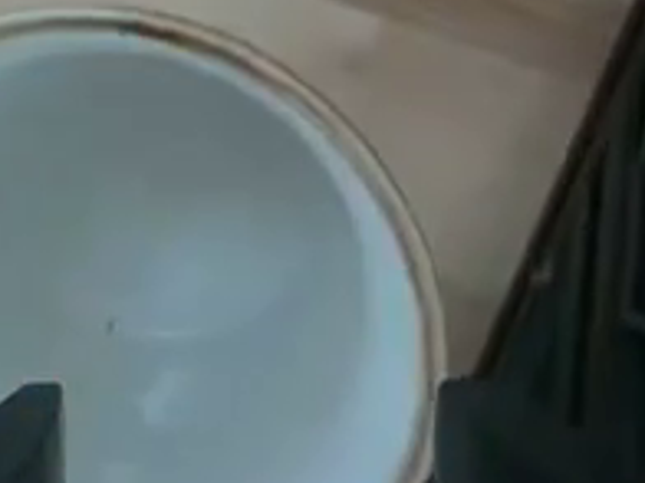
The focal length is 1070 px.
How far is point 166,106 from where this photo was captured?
235mm

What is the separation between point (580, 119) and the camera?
0.843ft

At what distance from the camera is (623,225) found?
0.213 m

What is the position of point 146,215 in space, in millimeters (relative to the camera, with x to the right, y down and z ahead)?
(-41, -6, 243)

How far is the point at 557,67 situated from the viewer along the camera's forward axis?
0.832 ft

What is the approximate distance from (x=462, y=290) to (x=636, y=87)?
64 millimetres

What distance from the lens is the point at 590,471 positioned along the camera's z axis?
8.6cm

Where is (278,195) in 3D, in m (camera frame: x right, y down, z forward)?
(-0.011, -0.010, 0.245)

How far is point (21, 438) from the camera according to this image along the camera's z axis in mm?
88

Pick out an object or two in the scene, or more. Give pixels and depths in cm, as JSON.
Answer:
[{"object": "cream-white mug", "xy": [103, 326], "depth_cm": 24.5}, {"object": "black metal frame rail", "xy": [640, 264], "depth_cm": 20.5}]

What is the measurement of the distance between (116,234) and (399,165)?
68 mm

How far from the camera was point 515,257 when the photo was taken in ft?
0.869

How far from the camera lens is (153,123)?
23.6 cm
